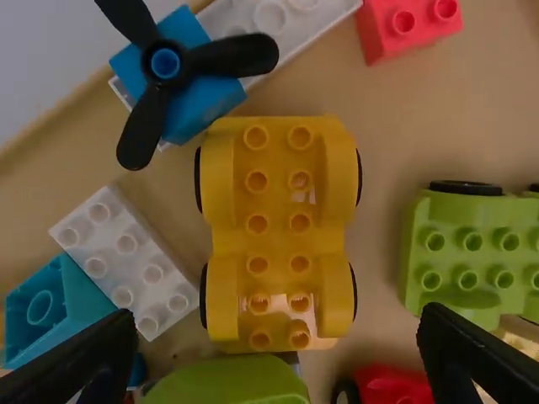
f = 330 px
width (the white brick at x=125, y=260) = 1.3 inches
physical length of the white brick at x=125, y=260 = 2.6 inches
